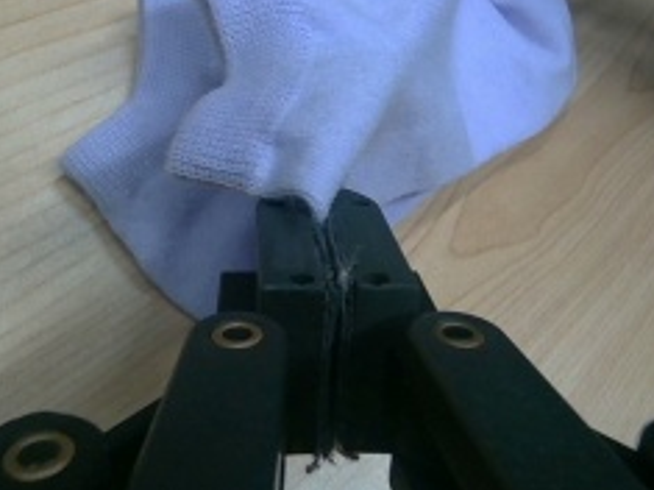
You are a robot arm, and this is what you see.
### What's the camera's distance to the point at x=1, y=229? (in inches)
About 4.9 inches.

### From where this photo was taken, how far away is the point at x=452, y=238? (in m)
The point at x=452, y=238 sits about 0.175 metres away.

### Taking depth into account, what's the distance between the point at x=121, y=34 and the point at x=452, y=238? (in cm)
roughly 10.8 centimetres

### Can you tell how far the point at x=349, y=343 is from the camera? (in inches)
It's roughly 3.2 inches from the lens.

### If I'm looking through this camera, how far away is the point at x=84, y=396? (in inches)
The point at x=84, y=396 sits about 4.6 inches away.

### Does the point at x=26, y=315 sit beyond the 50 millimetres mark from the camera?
yes

